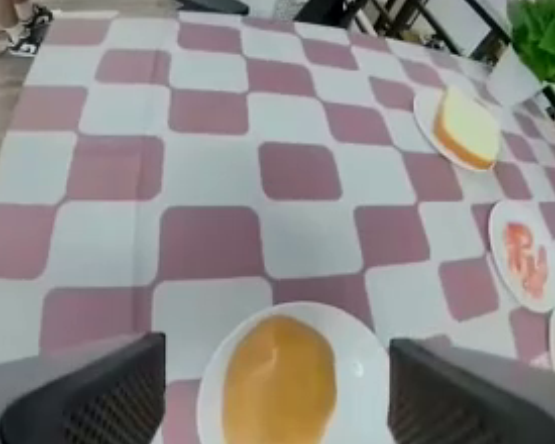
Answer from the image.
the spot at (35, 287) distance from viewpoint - 19.2 cm
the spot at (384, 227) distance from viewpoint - 29.4 cm
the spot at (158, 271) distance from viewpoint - 22.3 cm
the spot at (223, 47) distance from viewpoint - 34.4 cm
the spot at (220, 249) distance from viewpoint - 24.4 cm
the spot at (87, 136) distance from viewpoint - 25.0 cm
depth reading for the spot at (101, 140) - 25.3 cm
